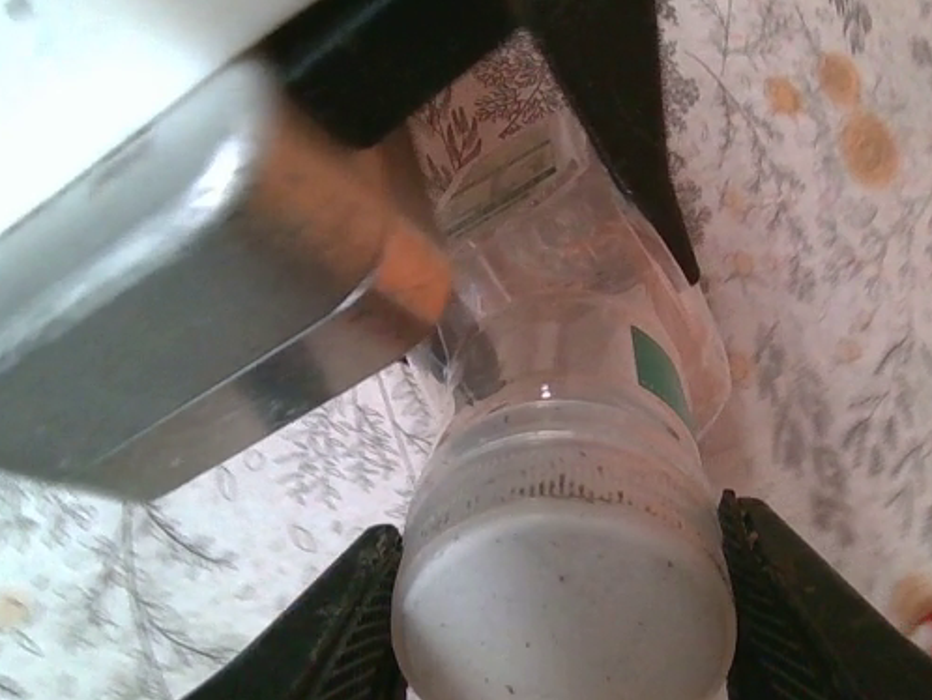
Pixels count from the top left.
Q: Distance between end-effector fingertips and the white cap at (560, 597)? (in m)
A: roughly 0.019 metres
